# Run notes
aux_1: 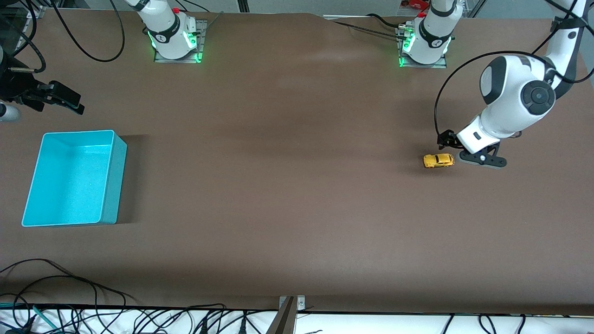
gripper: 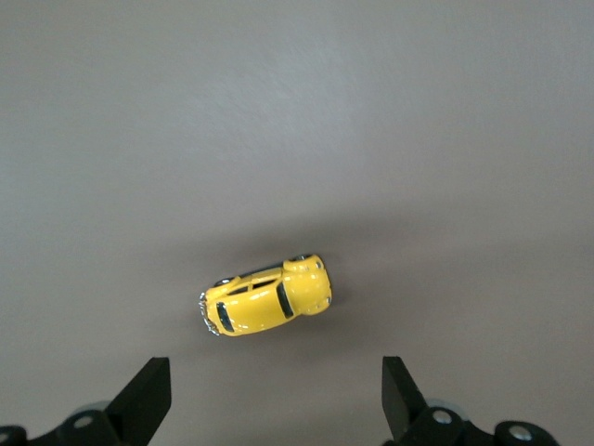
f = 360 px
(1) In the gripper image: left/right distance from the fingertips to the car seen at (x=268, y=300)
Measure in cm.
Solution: left by 1.4
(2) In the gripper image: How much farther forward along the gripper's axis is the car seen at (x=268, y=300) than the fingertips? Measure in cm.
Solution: 11.3
